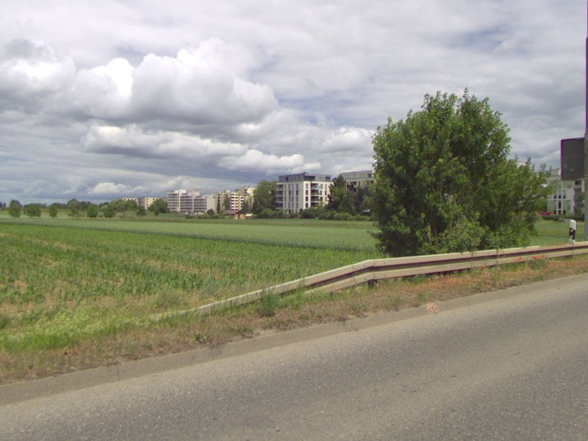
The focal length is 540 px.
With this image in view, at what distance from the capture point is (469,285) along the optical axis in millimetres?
9192

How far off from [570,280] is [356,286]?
568 cm

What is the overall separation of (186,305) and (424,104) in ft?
25.2

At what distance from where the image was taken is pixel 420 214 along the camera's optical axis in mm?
10559

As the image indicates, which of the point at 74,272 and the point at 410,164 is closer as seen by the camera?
the point at 410,164

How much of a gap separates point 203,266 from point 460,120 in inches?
638

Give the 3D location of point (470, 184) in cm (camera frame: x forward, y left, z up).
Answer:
(1162, -364, 74)

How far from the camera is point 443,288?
8824mm

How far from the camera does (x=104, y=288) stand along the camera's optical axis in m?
17.3

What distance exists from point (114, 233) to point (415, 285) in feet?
166

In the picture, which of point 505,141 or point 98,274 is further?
point 98,274

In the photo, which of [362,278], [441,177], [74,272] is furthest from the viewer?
[74,272]

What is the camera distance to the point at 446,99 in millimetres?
10370

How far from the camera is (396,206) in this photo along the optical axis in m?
10.5

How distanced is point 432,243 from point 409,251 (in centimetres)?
57

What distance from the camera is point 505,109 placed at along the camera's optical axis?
11045 millimetres

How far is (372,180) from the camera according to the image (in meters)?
10.9

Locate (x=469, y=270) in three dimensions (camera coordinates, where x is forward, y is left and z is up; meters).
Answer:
(10.46, -3.24, -0.88)

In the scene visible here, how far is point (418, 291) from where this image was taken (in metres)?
8.48

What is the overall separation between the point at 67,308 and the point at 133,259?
1420 cm

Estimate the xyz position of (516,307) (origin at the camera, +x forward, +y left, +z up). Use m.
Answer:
(8.60, -3.36, -1.26)

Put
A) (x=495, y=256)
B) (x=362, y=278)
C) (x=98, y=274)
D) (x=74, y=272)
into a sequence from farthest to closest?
(x=98, y=274), (x=74, y=272), (x=495, y=256), (x=362, y=278)
